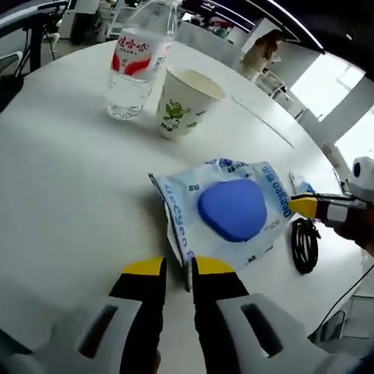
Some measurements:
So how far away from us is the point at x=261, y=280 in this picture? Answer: It's 16.1 cm away.
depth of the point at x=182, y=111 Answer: The depth is 16.4 cm.
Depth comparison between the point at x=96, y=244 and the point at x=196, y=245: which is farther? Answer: It's the point at x=196, y=245.
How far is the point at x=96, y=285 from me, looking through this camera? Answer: 9.3 cm or so.
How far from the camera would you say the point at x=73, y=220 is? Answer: I'd say 10.8 cm.
